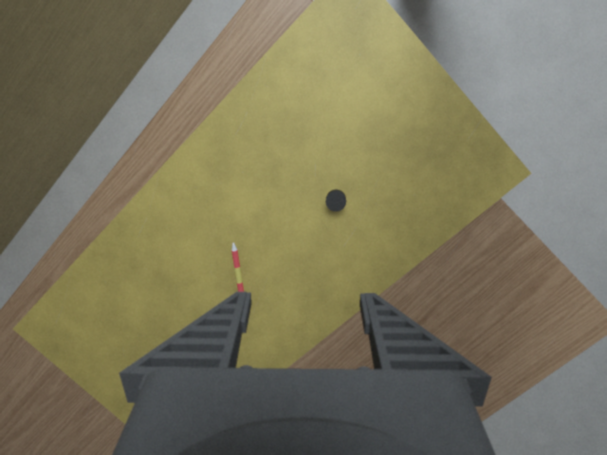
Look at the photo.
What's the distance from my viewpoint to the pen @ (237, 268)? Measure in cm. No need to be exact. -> 50 cm.
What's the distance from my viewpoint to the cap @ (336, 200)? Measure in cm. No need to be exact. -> 46 cm.
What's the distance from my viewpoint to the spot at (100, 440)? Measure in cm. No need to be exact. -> 60 cm.
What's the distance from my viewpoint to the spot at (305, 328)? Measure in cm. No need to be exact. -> 52 cm.
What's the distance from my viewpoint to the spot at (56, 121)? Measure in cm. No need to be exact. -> 95 cm.
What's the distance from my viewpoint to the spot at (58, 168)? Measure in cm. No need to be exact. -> 114 cm.
